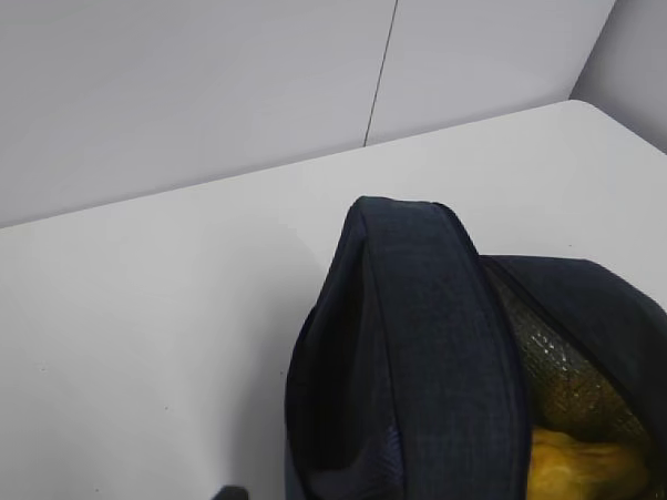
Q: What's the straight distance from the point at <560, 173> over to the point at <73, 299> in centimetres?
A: 48.9 cm
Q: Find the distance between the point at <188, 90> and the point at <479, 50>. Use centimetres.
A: 33.0 cm
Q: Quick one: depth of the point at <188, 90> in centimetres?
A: 46.0 cm
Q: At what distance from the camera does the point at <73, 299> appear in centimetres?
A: 40.7 cm
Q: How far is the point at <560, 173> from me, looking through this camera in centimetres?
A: 58.9 cm
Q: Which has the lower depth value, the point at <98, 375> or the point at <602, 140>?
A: the point at <98, 375>
